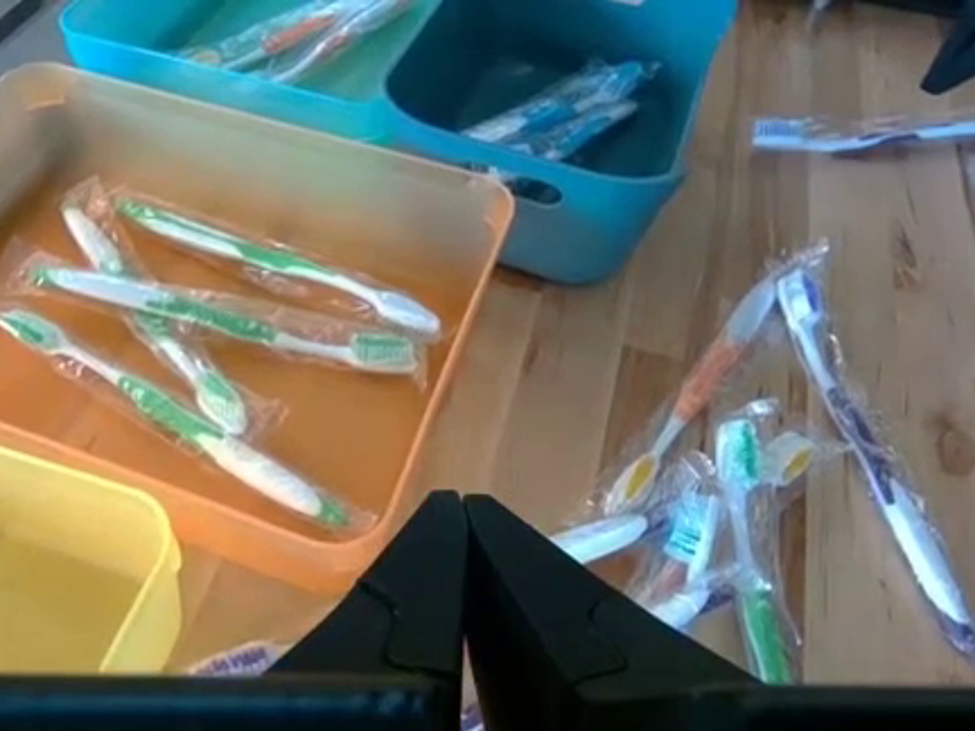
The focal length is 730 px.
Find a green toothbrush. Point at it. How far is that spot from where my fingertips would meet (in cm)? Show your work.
Where the fingertips would meet: pixel (460, 539), depth ≈ 11.0 cm
Green toothbrush: pixel (371, 350), depth ≈ 33.0 cm
Forward = object depth − fingertip depth = 33.0 − 11.0 = 22.0 cm
Right of the fingertips ≈ -2.0 cm
Down from the fingertips ≈ -4.7 cm
Total distance = √(forward² + right² + down²) = √(22.0² + (-2.0)² + (-4.7)²) = 22.6 cm
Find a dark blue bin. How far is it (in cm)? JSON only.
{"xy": [495, 46], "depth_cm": 45.6}
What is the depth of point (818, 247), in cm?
39.6
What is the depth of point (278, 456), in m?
0.310
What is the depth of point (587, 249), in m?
0.342
